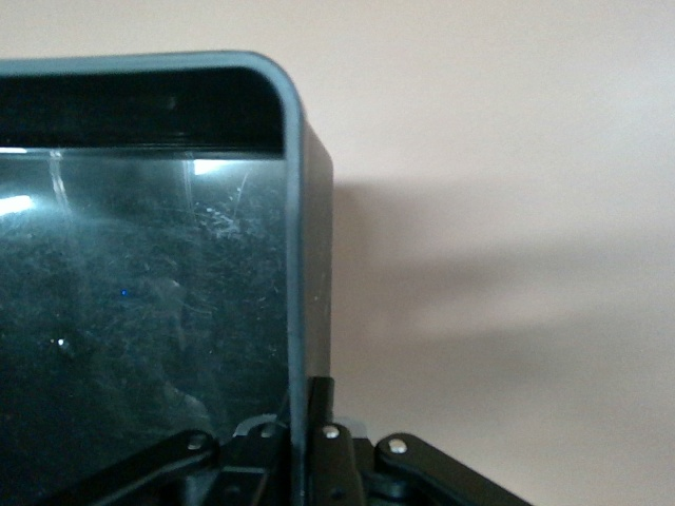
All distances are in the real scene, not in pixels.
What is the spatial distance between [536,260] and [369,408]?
6.33 inches

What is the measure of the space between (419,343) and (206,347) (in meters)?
0.150

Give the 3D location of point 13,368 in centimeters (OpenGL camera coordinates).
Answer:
(-19.2, -6.7, -23.8)

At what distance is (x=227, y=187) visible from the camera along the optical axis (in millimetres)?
210

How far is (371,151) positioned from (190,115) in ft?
0.553

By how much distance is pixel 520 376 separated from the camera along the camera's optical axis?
0.290 meters

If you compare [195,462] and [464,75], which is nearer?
[195,462]

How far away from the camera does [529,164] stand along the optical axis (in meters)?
0.278

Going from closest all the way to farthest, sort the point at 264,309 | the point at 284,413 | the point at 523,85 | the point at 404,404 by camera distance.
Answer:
the point at 284,413 → the point at 264,309 → the point at 523,85 → the point at 404,404

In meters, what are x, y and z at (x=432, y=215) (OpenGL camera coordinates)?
(0.065, 0.028, -0.288)

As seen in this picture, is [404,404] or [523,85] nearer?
[523,85]

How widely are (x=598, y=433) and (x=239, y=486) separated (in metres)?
0.295

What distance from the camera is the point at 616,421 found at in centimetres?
28.5

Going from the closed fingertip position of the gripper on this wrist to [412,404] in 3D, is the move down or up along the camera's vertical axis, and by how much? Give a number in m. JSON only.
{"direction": "down", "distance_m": 0.051}

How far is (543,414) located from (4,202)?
1.198 ft

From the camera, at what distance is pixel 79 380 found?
23.7 centimetres

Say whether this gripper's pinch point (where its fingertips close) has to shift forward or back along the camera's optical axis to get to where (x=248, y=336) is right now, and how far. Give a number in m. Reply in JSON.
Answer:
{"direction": "forward", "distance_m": 0.060}

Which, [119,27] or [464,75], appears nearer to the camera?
[464,75]

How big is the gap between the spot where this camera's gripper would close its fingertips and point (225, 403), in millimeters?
90

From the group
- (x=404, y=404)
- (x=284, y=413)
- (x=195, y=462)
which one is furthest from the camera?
(x=404, y=404)

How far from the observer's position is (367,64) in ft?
0.936

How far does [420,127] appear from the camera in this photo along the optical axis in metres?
0.284

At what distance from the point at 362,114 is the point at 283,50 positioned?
0.242 ft

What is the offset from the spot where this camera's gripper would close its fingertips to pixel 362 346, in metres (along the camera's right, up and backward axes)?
(0.027, -0.008, -0.138)

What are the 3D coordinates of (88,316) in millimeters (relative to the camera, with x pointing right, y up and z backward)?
(-143, -35, -230)

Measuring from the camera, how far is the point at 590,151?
0.897 ft

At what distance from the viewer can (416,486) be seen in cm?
9.7
